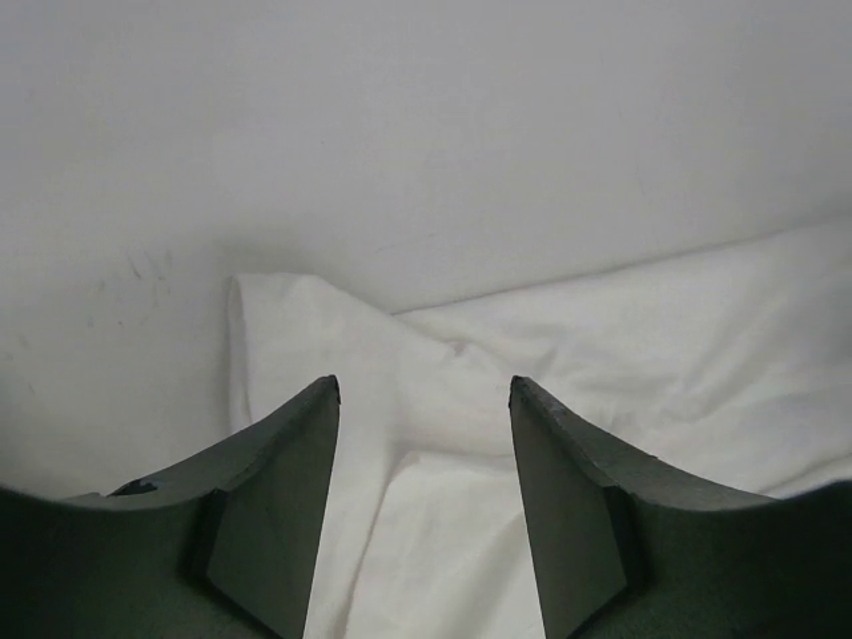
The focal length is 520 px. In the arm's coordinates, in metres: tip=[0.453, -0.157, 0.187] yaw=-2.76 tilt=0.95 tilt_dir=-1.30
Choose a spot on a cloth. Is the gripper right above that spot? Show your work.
Cloth: pixel (711, 356)
Where the gripper would land: (384, 372)
Offset right in the image ~ 0.217 m
Offset up in the image ~ 0.010 m
Image right, in the arm's axes = (cos(yaw), sin(yaw)) = (cos(-2.76), sin(-2.76)) = (-0.928, -0.372)
Image up, in the arm's axes = (-sin(yaw), cos(yaw)) = (0.372, -0.928)
Move = offset right * image right + offset up * image up = 0.217 * (-0.928, -0.372) + 0.010 * (0.372, -0.928) = (-0.198, -0.090) m
Target = tip + move = (0.453, -0.157) + (-0.198, -0.090) = (0.255, -0.247) m
Length of the move = sqrt((-0.198)**2 + (-0.090)**2) = 0.217 m
Lined up (within 0.02 m)? 0.217 >= 0.02, so no
